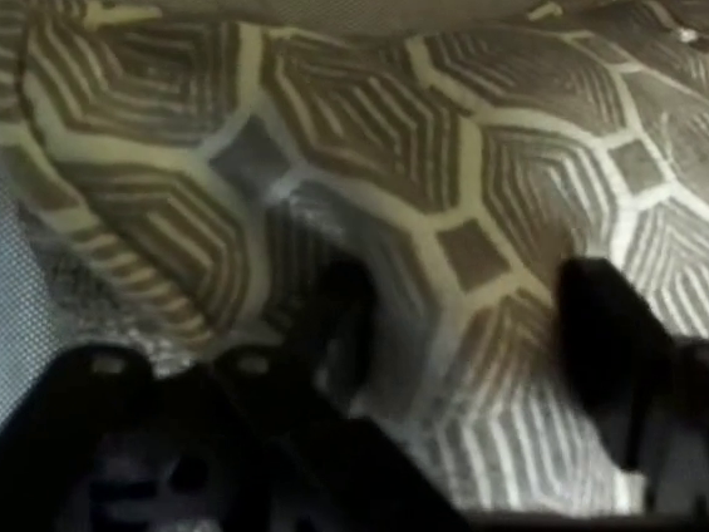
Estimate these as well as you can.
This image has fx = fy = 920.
Operator: Locate the patterned fabric with one point. Write null for anything that's not in the picture.
Robot: 370,104
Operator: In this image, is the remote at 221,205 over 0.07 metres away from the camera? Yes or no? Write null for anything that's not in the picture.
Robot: null
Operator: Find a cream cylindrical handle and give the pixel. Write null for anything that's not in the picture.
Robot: null
